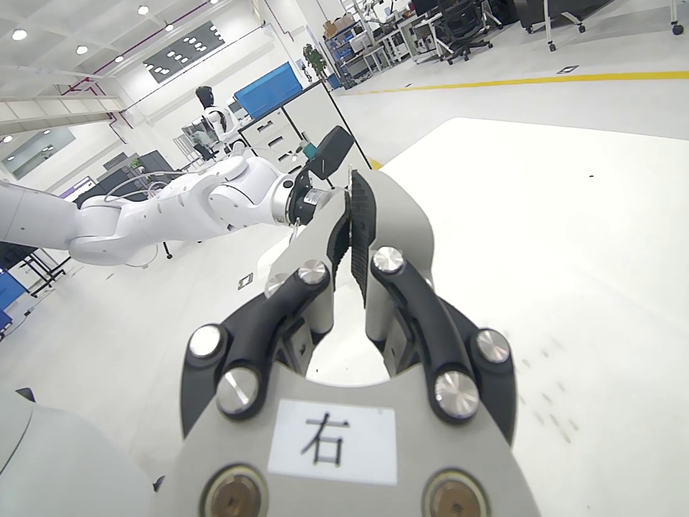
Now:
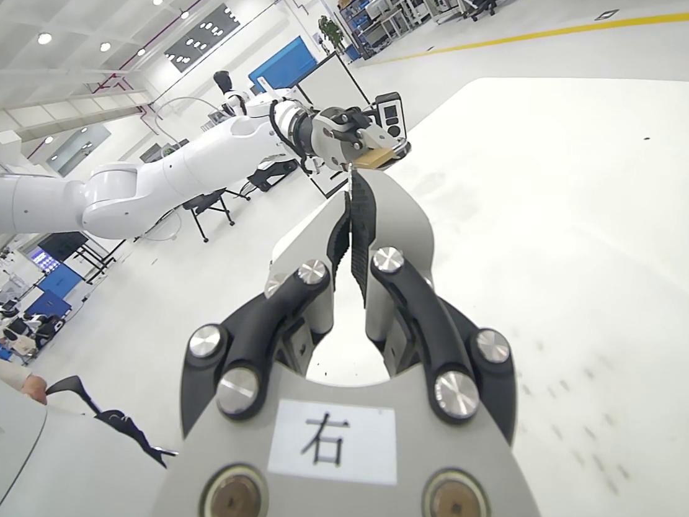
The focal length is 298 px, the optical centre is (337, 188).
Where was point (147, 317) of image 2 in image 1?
[98, 336]
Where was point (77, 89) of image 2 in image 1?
[45, 89]
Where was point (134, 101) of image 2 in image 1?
[105, 107]
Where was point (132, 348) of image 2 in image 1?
[79, 369]
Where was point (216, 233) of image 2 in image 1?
[181, 250]
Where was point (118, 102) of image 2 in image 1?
[87, 107]
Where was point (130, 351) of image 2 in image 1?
[76, 372]
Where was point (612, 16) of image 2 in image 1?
[573, 71]
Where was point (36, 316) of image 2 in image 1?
out of view
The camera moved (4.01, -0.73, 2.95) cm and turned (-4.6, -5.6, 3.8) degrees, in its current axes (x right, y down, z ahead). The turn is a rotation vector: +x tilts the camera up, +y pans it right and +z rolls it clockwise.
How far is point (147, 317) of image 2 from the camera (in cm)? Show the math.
Match in image 1: (98, 336)
Lens distortion: too large to triangulate
Depth ≈ 304.0 cm
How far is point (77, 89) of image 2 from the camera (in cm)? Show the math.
Match in image 1: (45, 89)
Lens distortion: too large to triangulate
Depth ≈ 501.9 cm
